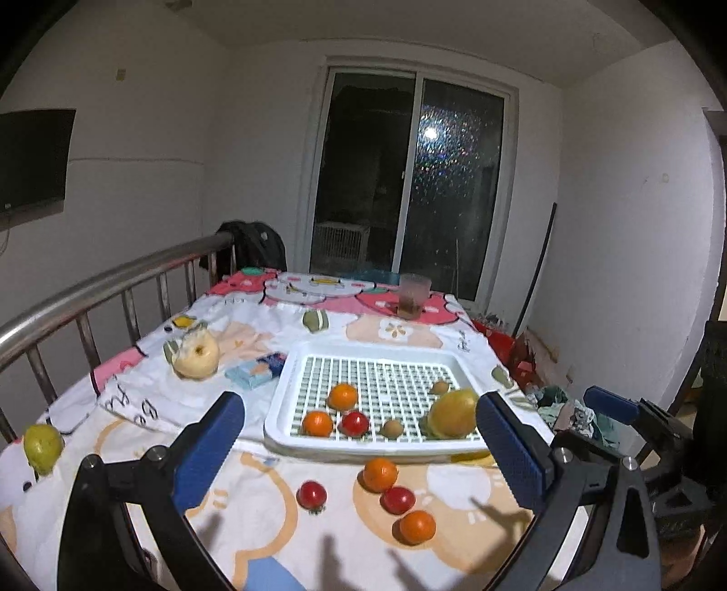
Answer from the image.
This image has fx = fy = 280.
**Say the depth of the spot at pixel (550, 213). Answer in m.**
1.765

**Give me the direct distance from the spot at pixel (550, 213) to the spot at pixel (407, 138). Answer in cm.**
129.4

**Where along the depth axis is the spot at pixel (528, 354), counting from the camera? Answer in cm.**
152.6

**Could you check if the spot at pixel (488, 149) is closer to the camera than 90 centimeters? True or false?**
false

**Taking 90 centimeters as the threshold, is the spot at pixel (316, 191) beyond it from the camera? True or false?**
true

